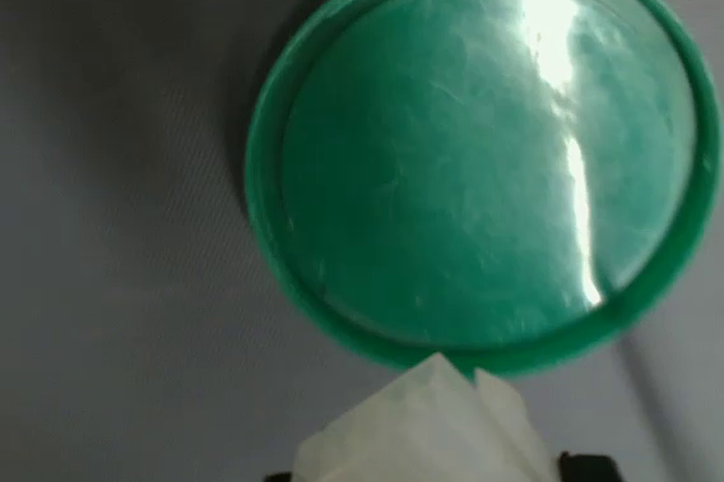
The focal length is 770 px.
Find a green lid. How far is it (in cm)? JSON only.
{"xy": [485, 148], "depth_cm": 14.4}
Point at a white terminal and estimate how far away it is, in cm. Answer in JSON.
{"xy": [427, 454], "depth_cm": 8.9}
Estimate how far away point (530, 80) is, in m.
0.139
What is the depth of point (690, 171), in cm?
14.7
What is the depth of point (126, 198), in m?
0.150
